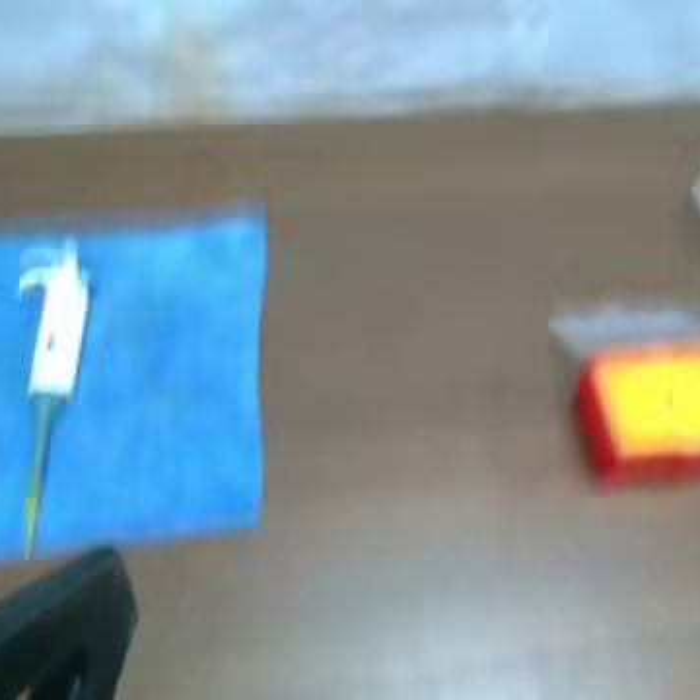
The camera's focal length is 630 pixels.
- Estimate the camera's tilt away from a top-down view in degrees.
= 35
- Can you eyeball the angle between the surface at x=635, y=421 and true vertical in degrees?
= 89
